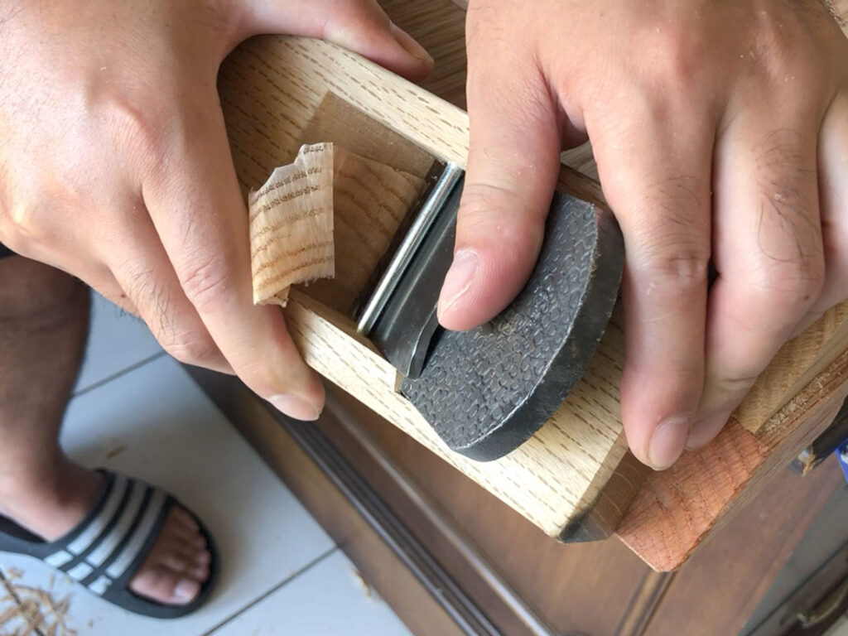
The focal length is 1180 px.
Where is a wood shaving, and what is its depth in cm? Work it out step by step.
Position in the image: (293, 224)
Edges: (273, 303), (315, 143)
Size in pixels = sqrt((315 - 273)^2 + (303 - 143)^2) = 165 px
Actual size: about 4.1 cm
Depth = focal length * actual size / size in pixels = 1180 * 4.1 / 165 = 29.3 cm
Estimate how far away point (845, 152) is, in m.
0.26
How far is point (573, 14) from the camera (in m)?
0.27
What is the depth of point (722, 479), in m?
0.28
